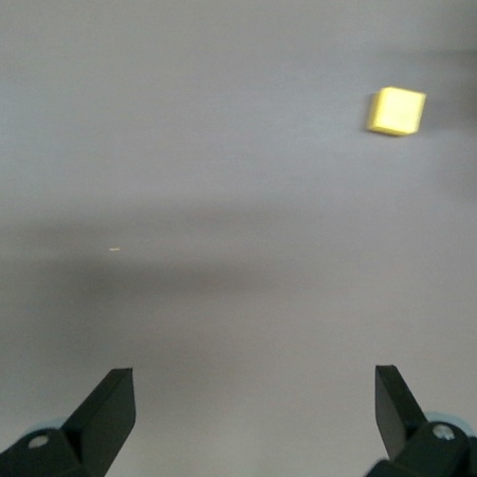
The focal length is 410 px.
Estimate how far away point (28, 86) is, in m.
0.550
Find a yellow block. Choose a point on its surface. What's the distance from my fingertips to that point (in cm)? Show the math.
Where the fingertips would meet: pixel (254, 373), depth ~ 16.4 cm
Yellow block: pixel (396, 107), depth ~ 50.9 cm
Forward = object depth - fingertip depth = 50.9 - 16.4 = 34.5 cm
Right of the fingertips ~ 15.3 cm
Down from the fingertips ~ -20.6 cm
Straight-line distance = sqrt(forward**2 + right**2 + down**2) = sqrt(34.5**2 + 15.3**2 + (-20.6)**2) = 43.0 cm
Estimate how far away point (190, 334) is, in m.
0.608
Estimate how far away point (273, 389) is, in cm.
62.2
